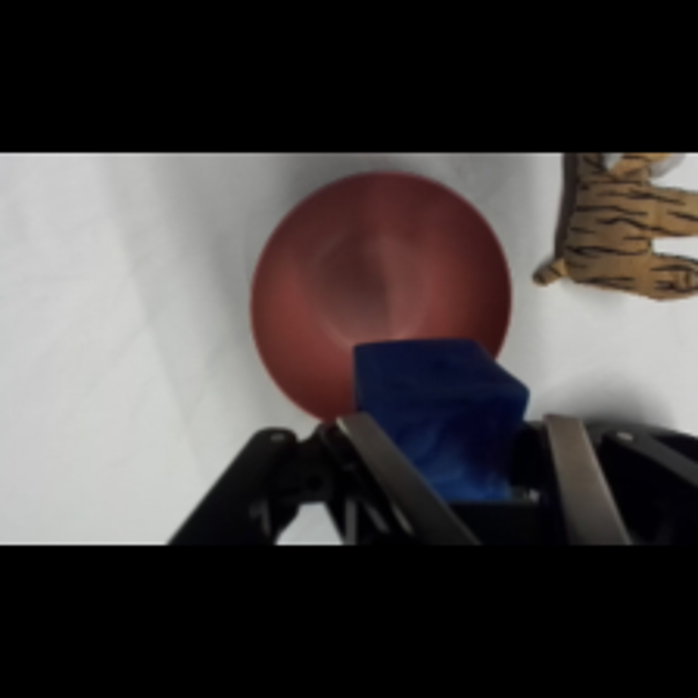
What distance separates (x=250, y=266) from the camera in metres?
0.29

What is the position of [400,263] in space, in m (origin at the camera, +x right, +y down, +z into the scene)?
(0.040, -0.072, 0.300)

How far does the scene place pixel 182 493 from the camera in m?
0.34

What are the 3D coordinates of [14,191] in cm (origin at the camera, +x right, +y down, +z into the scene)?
(-23.9, -11.6, 26.8)

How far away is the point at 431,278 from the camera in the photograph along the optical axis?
303 millimetres

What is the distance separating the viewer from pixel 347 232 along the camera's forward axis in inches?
11.33

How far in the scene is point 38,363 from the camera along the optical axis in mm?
299

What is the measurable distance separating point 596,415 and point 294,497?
349mm

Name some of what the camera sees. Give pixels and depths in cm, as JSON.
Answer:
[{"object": "pink bowl", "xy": [378, 288], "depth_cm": 30.4}, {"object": "tiger toy", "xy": [624, 225], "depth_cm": 25.9}, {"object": "blue cube", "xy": [440, 412], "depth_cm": 12.0}]

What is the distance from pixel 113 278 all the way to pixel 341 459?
0.897 ft

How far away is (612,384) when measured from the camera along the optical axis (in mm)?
345

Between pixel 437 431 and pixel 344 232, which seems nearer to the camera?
pixel 437 431

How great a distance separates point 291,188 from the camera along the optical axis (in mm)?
282

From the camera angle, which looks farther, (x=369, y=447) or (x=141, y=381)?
(x=141, y=381)

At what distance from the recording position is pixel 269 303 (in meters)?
0.26

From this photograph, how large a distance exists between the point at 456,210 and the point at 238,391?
0.22m

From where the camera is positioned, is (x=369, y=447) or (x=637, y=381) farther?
(x=637, y=381)

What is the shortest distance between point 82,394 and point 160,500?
0.11m
